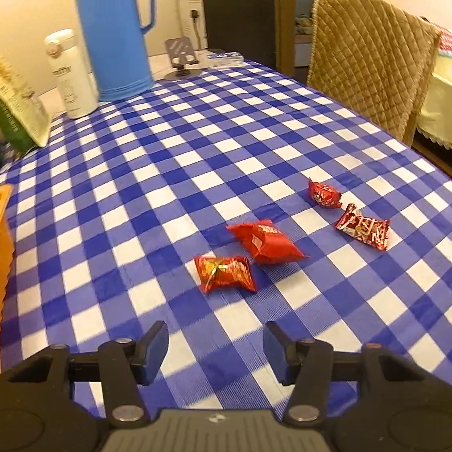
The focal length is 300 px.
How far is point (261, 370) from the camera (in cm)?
19.4
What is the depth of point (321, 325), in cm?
21.1
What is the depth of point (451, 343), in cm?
18.4
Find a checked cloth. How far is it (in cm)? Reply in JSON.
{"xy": [152, 169], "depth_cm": 35.2}
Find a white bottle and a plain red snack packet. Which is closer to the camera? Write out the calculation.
White bottle: at (73, 76), depth ≈ 43.8 cm
Plain red snack packet: at (264, 242), depth ≈ 22.8 cm
Comparison: 22.8 < 43.8
Closer: plain red snack packet
